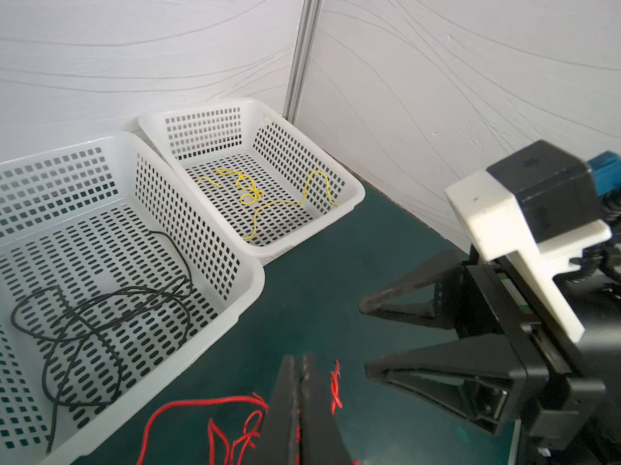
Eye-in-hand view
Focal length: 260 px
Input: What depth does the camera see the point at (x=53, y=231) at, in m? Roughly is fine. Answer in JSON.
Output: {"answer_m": 0.37}
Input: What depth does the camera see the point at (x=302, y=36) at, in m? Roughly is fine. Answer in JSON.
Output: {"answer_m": 0.64}
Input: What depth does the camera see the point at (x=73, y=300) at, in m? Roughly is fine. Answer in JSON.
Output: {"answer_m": 0.32}
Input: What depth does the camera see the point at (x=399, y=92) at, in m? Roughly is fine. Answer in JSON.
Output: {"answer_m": 0.59}
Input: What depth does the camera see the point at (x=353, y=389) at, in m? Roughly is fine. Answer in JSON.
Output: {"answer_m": 0.36}
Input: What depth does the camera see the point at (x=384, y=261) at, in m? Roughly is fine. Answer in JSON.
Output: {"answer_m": 0.52}
